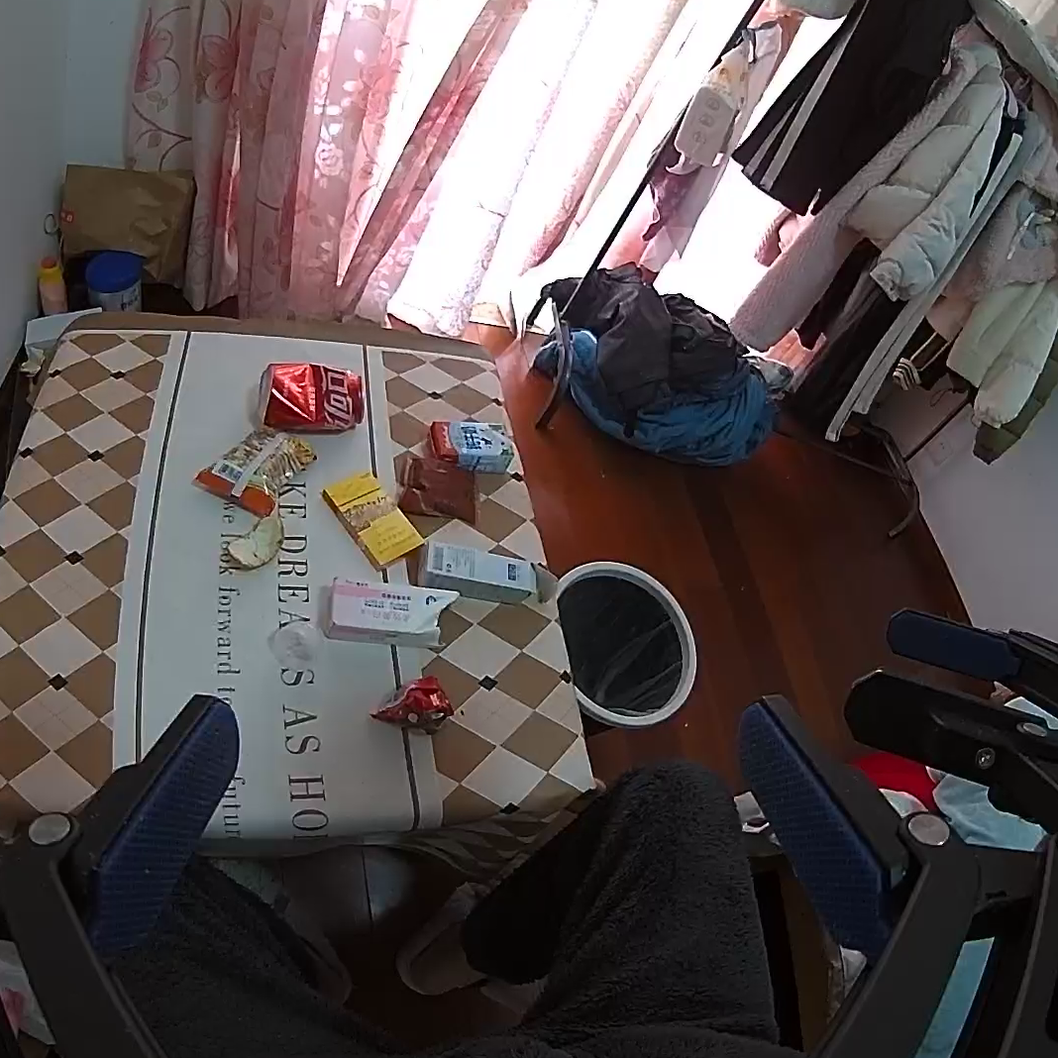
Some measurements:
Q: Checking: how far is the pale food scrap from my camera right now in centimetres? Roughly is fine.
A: approx. 54 cm
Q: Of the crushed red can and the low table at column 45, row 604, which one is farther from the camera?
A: the crushed red can
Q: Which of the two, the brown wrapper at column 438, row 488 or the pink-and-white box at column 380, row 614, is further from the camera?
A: the brown wrapper
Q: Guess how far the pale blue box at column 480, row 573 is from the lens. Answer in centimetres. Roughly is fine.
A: approx. 57 cm
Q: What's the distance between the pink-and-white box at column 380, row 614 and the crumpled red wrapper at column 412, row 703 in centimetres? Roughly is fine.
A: approx. 8 cm
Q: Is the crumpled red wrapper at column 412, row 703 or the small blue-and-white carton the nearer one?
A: the crumpled red wrapper
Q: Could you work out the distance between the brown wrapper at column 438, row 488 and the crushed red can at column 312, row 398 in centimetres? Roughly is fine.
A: approx. 16 cm
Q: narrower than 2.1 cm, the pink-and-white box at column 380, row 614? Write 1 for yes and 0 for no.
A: 0
